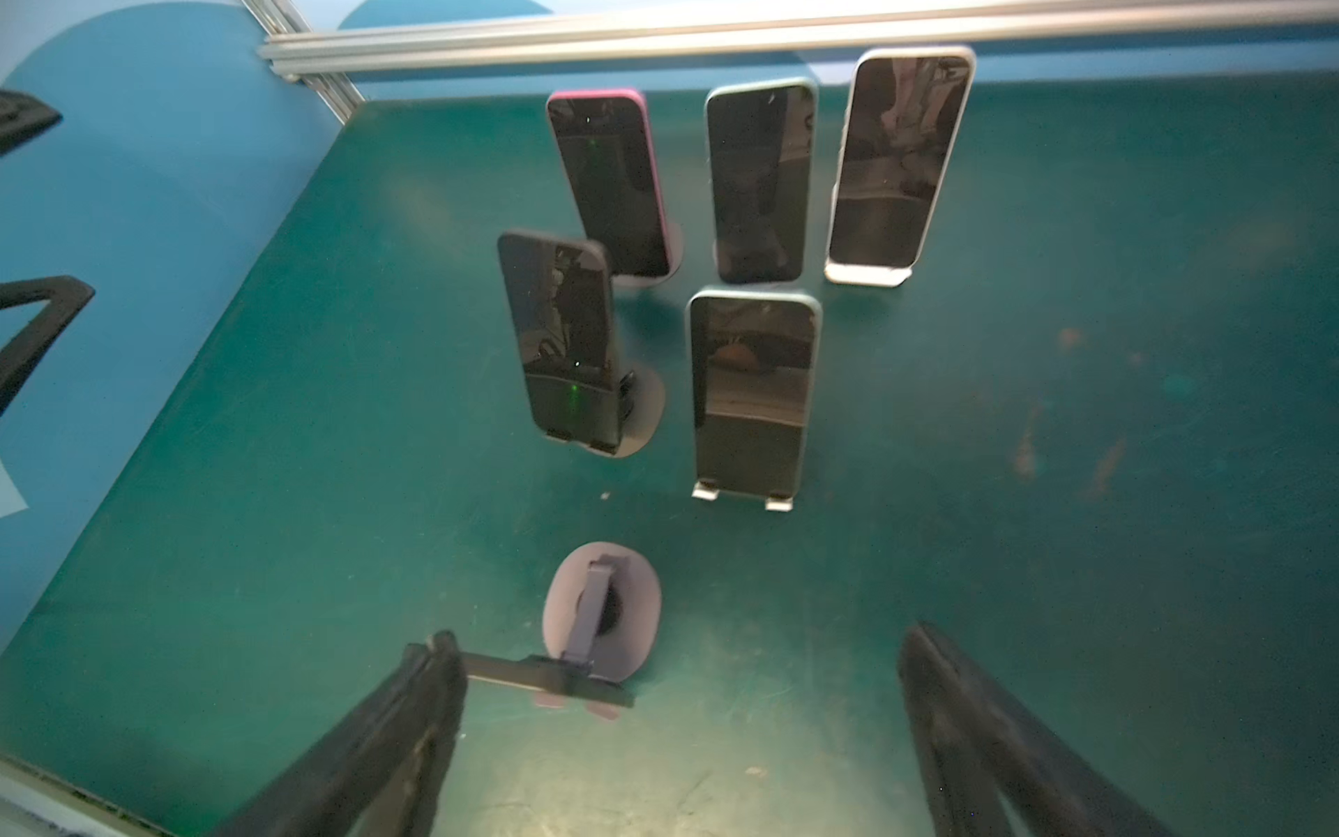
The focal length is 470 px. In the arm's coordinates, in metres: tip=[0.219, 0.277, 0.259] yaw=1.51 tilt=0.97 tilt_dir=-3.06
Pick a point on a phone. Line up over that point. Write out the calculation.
Phone: pixel (760, 117)
Spot straight below the gripper: (741, 650)
Gap right in the image ≈ 0.042 m
Gap up in the image ≈ 0.281 m
Image right, in the arm's axes = (cos(yaw), sin(yaw)) = (cos(1.51), sin(1.51)) = (0.061, 0.998)
Image up, in the arm's axes = (-sin(yaw), cos(yaw)) = (-0.998, 0.061)
Move = gap right · image right + gap up · image up = 0.042 · (0.061, 0.998) + 0.281 · (-0.998, 0.061) = (-0.278, 0.059) m
Target = tip + move = (0.219, 0.277) + (-0.278, 0.059) = (-0.059, 0.336) m
Distance to move = √((-0.278)² + 0.059²) = 0.284 m
Lined up to begin with (within 0.02 m)? 0.284 ≥ 0.02, so no
